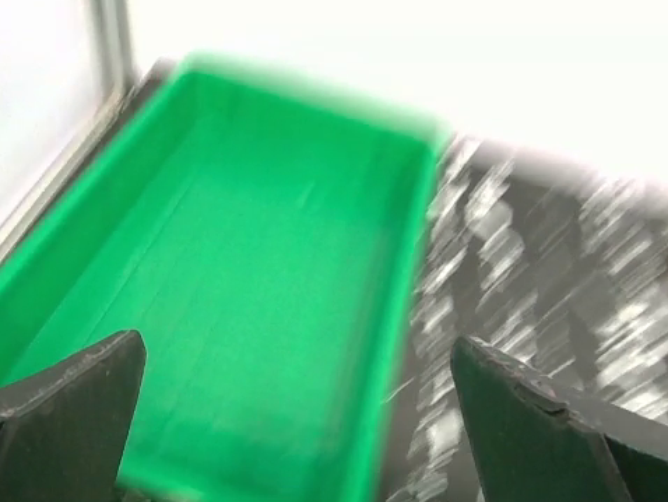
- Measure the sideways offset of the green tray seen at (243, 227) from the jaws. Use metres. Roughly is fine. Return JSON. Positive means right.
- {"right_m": -0.05}
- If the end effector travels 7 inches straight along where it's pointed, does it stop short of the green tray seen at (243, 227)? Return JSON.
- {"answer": true}
